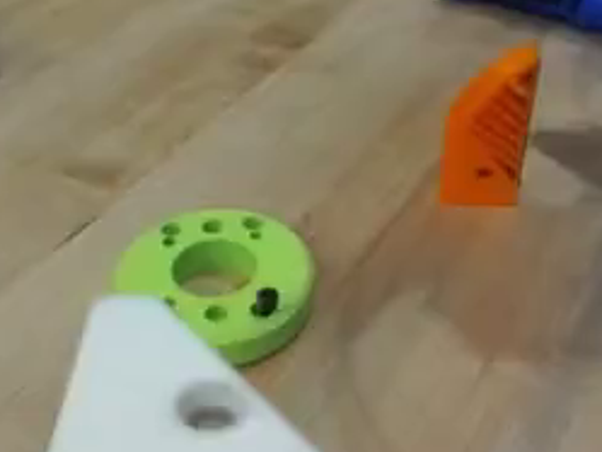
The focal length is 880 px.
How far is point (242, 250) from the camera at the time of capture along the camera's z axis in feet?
1.33

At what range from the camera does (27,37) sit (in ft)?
1.97

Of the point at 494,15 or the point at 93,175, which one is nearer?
the point at 93,175

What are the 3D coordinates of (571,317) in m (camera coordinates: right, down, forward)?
(0.121, 0.041, 0.393)

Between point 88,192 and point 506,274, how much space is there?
0.22 m

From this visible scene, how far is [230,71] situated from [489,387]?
28.8 centimetres

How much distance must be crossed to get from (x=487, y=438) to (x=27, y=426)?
18.0 cm

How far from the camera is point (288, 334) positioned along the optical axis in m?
0.38

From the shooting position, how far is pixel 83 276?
418 mm

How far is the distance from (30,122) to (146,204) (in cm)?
11.2

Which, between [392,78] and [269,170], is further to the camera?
[392,78]

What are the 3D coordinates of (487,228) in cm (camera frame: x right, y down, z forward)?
(9.4, 0.1, 44.2)

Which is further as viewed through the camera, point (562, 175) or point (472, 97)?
point (562, 175)

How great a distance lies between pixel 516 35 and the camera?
1.962ft

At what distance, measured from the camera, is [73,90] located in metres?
0.55

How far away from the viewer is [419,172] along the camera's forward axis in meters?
0.48

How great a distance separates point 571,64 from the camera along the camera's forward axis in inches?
22.36
